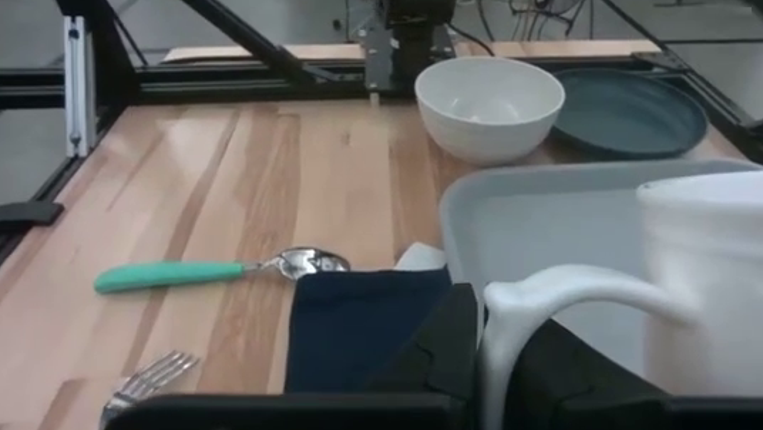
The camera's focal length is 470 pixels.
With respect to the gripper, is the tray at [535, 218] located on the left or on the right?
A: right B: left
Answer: A
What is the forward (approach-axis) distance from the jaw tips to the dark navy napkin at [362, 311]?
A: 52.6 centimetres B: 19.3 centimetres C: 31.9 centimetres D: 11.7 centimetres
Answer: B
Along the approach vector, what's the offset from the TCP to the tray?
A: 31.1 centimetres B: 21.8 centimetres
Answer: A
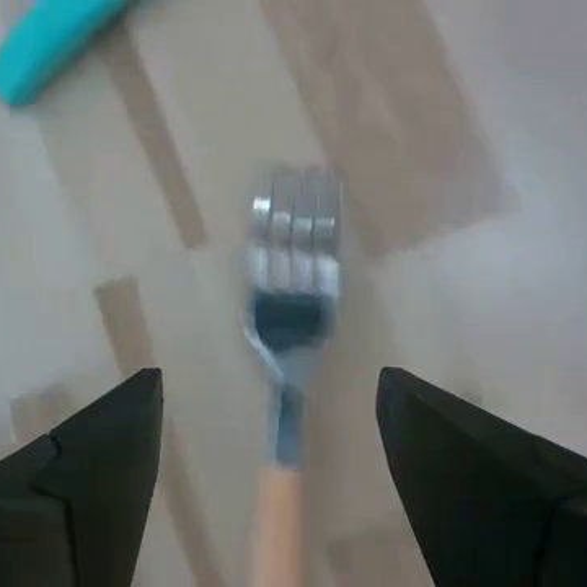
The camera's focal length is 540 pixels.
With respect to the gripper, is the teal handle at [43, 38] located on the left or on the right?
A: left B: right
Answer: A
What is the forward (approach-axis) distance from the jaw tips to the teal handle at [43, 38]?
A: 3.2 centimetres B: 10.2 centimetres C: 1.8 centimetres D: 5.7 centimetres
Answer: B
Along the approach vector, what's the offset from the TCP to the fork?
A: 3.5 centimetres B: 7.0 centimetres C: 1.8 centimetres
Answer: B
